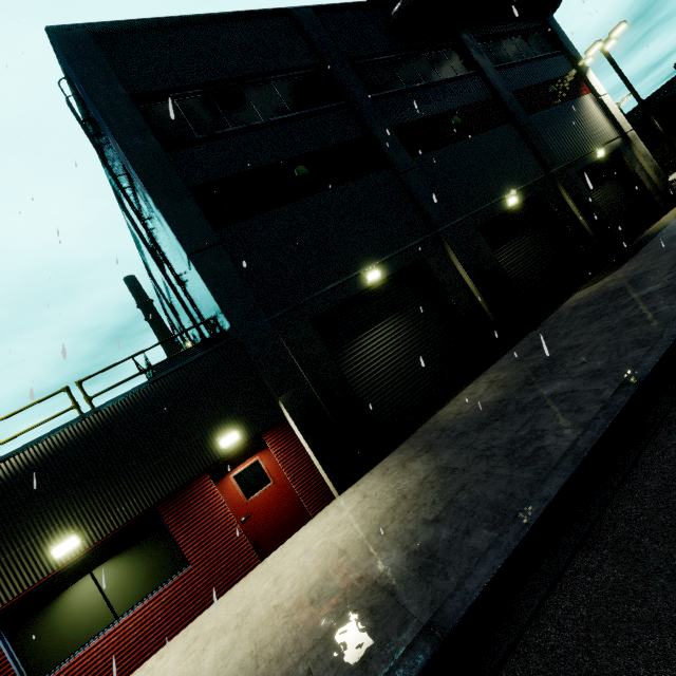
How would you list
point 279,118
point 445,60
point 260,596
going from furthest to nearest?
point 445,60 > point 279,118 > point 260,596

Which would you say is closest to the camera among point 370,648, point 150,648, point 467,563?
point 370,648

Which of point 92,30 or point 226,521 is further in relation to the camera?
point 92,30

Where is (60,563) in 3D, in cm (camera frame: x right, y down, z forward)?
(-553, 450, 674)

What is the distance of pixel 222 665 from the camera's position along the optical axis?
5172 millimetres

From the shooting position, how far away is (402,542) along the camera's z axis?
537 cm

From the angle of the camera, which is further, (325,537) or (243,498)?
(243,498)

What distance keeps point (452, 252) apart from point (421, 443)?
7002mm

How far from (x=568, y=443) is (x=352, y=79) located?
1395 cm

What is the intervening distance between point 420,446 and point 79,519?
7675 mm

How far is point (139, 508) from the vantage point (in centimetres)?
739

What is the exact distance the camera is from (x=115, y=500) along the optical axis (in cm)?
729

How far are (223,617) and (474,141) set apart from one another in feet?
58.9

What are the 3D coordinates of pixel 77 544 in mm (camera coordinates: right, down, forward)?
(-5254, 4167, 6820)

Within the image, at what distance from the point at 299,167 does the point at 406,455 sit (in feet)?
30.6

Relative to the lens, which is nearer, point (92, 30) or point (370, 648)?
point (370, 648)

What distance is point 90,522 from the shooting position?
7.05m

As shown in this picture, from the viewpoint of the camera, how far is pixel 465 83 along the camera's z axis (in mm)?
15391

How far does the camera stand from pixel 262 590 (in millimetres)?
6539

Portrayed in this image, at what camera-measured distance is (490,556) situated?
13.4 ft

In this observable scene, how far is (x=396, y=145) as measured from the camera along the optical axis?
1261 centimetres

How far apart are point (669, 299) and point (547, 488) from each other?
6652 mm

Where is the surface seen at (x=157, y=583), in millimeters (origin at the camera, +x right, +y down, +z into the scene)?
(-3867, 5273, 7258)
